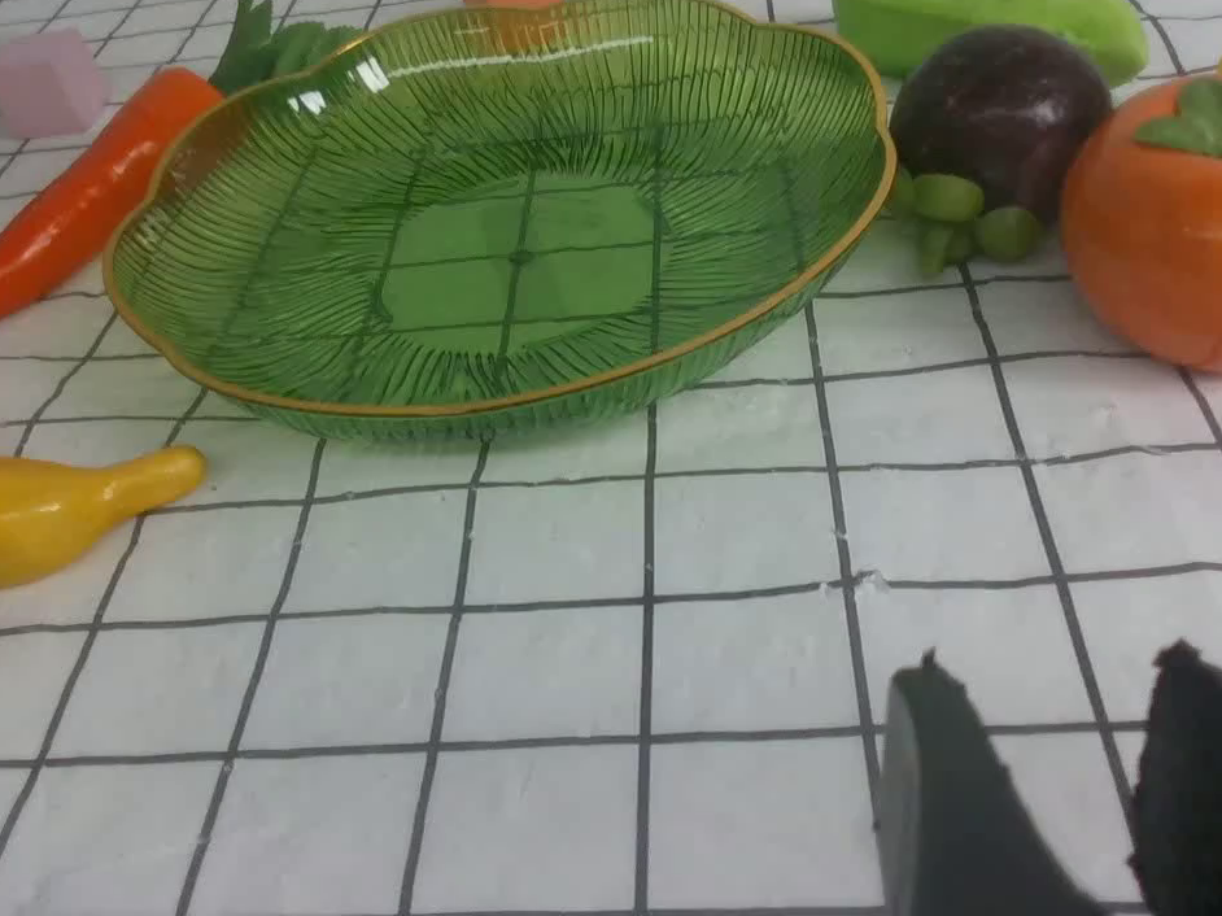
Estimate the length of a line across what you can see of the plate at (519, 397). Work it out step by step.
True span ≈ 23.6 cm
Edges: (107, 290), (894, 147)
Apparent span = sqrt((894 - 107)^2 + (290 - 147)^2) = 800 px
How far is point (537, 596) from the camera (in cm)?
29.2
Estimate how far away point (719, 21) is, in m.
0.43
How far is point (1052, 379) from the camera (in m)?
0.32
